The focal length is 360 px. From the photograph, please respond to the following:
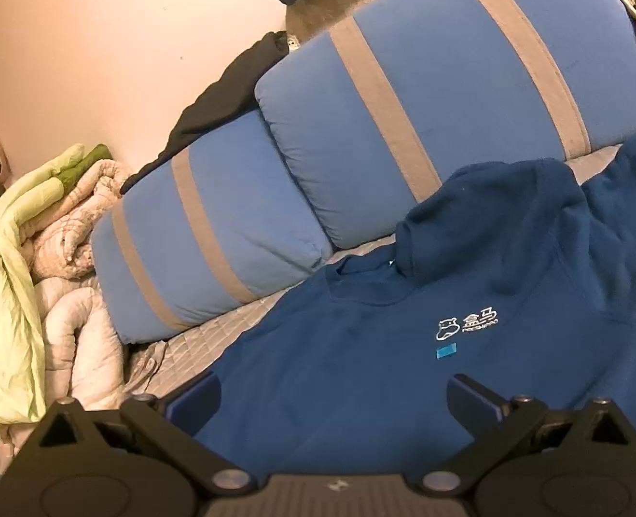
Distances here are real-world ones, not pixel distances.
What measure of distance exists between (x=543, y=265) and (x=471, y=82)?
9.95 inches

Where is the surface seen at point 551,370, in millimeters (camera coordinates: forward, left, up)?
(196, -155, -71)

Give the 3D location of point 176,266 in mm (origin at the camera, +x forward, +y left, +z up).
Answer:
(653, 268, -12)

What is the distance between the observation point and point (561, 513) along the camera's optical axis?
0.036 metres

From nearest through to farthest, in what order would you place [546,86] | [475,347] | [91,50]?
[475,347] < [546,86] < [91,50]

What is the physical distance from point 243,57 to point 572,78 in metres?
0.562

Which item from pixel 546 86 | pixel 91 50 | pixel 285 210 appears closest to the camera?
pixel 546 86

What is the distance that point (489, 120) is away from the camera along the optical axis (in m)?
0.393

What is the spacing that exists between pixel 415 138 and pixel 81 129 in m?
1.126

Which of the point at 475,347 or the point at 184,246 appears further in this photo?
the point at 184,246

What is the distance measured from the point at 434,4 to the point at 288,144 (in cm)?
29.7

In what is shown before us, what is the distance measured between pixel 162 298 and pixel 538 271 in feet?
2.157

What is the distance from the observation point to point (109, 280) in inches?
28.58

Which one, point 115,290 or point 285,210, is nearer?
point 285,210

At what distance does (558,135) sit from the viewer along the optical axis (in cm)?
36.3

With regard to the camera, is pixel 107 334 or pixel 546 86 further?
pixel 107 334

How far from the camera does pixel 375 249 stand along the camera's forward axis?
0.484m

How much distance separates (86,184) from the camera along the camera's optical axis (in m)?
0.878

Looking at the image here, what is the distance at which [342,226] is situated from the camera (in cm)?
54.6

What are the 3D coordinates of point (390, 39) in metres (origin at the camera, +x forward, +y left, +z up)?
(0.411, -0.091, 0.294)

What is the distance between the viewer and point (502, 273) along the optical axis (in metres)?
0.303

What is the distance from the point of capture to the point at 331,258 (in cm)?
58.5

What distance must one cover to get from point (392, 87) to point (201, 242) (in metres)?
0.404
